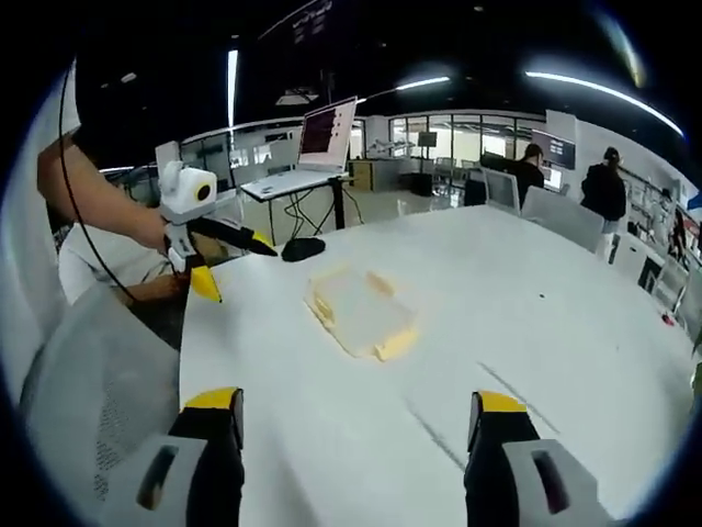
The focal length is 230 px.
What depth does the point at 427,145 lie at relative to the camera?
3.795 metres

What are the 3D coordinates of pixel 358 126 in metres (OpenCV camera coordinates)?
(0.132, -3.835, 4.810)

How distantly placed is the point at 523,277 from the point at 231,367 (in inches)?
21.58

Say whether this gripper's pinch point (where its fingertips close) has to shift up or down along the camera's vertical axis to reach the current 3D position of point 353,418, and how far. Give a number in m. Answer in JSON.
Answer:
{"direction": "down", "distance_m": 0.078}

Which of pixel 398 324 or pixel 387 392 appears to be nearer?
pixel 387 392

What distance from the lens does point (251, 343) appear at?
0.940ft

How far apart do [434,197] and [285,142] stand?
364.9 cm

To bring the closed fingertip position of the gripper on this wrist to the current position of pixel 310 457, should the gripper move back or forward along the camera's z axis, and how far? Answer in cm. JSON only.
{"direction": "forward", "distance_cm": 3.4}

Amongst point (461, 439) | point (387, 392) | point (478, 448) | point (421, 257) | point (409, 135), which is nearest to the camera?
point (478, 448)

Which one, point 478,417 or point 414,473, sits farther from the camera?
point 414,473

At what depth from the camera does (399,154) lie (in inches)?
183.97

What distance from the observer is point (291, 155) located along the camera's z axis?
4771 mm

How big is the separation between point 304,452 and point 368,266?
1.147 ft

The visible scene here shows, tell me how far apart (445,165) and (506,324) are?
5.276 metres

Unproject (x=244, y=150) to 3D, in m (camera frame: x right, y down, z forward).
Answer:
(-2.593, -3.115, 4.438)

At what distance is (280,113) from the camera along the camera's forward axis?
424.2cm

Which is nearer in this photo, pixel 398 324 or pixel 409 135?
pixel 398 324

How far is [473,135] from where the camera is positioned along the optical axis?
3.950 metres

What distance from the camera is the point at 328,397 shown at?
21.8 centimetres

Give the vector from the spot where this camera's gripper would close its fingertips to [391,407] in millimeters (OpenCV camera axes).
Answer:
(27, 71, 78)

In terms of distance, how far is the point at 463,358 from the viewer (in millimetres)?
249

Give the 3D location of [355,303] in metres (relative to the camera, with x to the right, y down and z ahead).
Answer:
(0.005, 0.033, 0.348)

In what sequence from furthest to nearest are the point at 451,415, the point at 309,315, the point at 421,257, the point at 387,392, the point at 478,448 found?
the point at 421,257
the point at 309,315
the point at 387,392
the point at 451,415
the point at 478,448

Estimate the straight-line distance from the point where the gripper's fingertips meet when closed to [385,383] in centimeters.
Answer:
11.9

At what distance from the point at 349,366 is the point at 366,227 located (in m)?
0.467

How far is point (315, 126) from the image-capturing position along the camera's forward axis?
2.181ft

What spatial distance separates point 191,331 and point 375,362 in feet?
0.954
